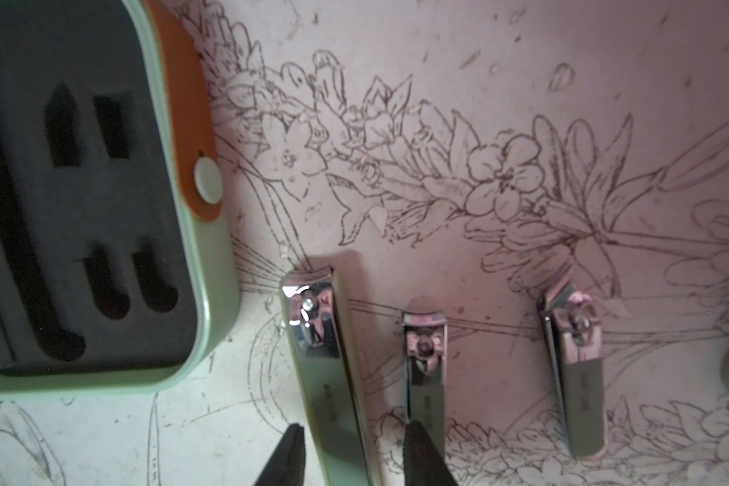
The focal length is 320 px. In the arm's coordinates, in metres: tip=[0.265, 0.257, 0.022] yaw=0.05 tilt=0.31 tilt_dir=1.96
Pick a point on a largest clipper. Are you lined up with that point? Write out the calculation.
Largest clipper: at (326, 376)
Spot straight below the gripper: (357, 432)
Gap right in the picture ~ -0.010 m
Gap up in the picture ~ 0.019 m
Picture right, in the arm's axes = (cos(yaw), sin(yaw)) = (cos(0.05), sin(0.05)) = (0.999, 0.050)
Picture up, in the arm's axes = (-sin(yaw), cos(yaw)) = (-0.050, 0.999)
Move = gap right * picture right + gap up * picture up = -0.010 * (0.999, 0.050) + 0.019 * (-0.050, 0.999) = (-0.011, 0.018) m
Target = tip + move = (0.265, 0.257) + (-0.011, 0.018) = (0.254, 0.275) m
Distance to move = sqrt((-0.011)**2 + 0.018**2) = 0.021 m
Lined up (within 0.02 m)? 0.021 >= 0.02, so no
